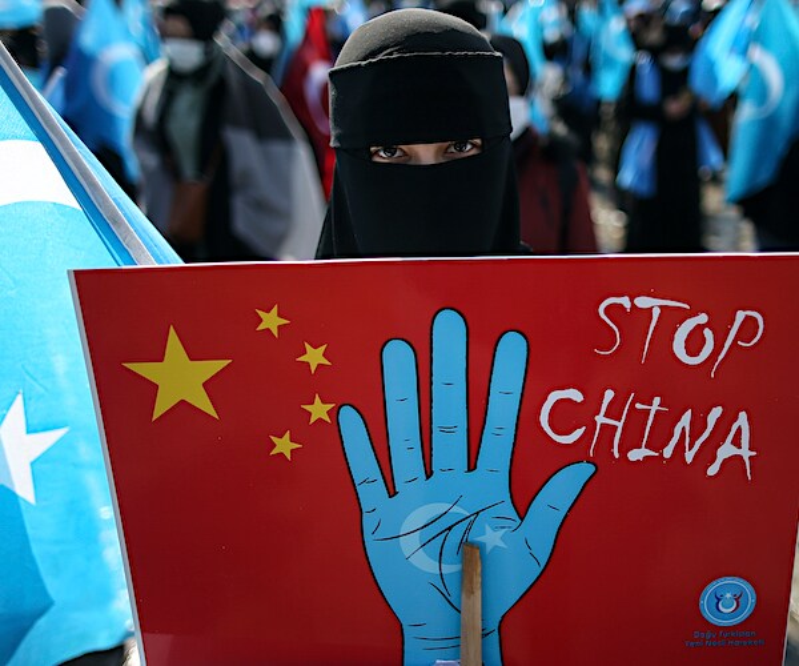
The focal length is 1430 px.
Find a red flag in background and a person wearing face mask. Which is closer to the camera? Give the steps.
Red flag in background: at (313, 92), depth: about 461.3 cm
Person wearing face mask: at (421, 143), depth: about 146.8 cm
Depths: 146.8 < 461.3
Closer: person wearing face mask
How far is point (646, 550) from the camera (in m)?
1.167
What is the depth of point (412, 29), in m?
1.469
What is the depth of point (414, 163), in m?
1.508
